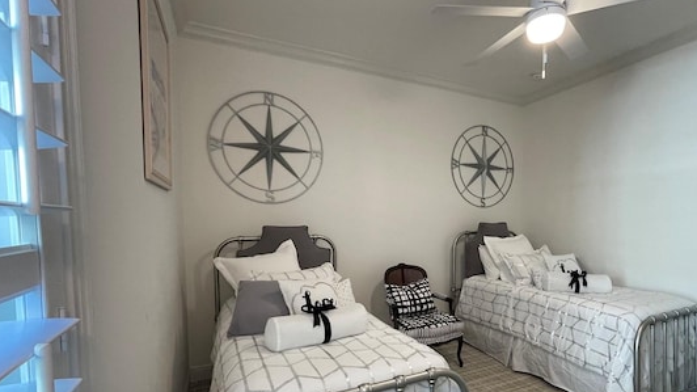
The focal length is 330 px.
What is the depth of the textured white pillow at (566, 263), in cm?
326.2
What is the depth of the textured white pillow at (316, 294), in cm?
191.0
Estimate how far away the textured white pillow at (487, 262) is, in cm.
351.8
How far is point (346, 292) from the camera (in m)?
2.307
